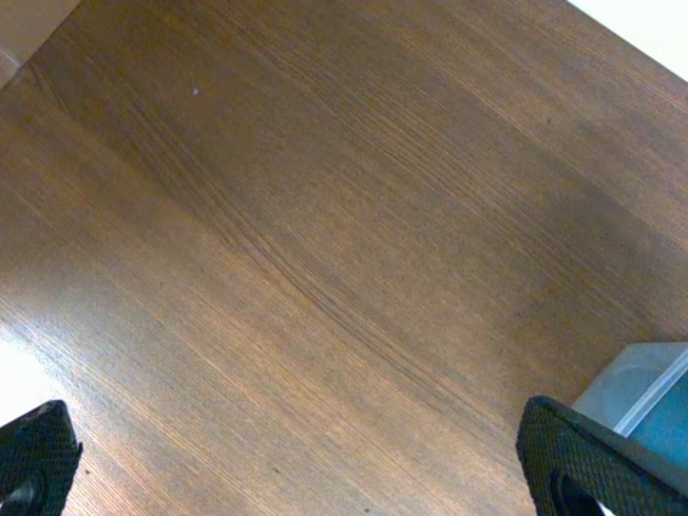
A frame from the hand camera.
### what depth is the point at <482, 208> at
Options: 13.2 in | 18.7 in
18.7 in

### Quick one: depth of the point at <178, 195>?
Options: 9.1 in | 18.1 in
18.1 in

### What's the z-distance of the point at <353, 283> from the camera?
Options: 76.2 in | 18.0 in | 37.1 in
18.0 in

### Looking at this photo, what's the depth of the point at <479, 185>?
Options: 37.2 in | 18.8 in
18.8 in

